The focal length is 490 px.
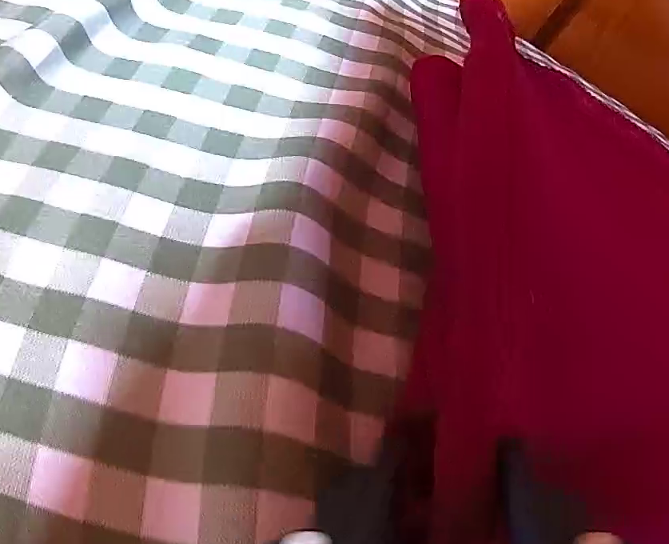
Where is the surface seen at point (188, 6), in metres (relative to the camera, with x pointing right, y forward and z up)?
(-0.080, 0.216, 0.134)

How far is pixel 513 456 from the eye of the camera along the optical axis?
98mm

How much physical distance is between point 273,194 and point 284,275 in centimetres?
3.5

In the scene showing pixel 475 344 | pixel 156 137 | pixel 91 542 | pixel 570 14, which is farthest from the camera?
pixel 570 14

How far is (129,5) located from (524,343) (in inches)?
8.76

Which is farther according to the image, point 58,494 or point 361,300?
point 361,300

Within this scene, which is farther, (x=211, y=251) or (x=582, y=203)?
(x=582, y=203)

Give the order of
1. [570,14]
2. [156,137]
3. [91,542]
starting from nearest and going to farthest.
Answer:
[91,542] → [156,137] → [570,14]

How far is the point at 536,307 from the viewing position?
0.509ft

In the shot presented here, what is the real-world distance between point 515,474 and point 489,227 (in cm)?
7.2

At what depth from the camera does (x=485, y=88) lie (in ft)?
0.52

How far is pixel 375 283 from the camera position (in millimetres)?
163

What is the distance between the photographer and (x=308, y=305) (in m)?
0.14

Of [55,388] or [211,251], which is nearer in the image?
[55,388]

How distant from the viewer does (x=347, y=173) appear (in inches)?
7.19

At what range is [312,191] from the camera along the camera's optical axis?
16.7 cm

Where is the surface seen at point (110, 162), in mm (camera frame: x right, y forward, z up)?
(-79, 156, 39)

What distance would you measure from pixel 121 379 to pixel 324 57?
17.5 centimetres

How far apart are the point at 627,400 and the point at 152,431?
0.498ft

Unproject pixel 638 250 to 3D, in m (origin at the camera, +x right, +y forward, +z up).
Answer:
(0.132, 0.187, 0.013)

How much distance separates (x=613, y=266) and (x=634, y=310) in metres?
0.02

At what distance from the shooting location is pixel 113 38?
18.8cm

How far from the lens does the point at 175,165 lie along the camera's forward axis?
164 millimetres
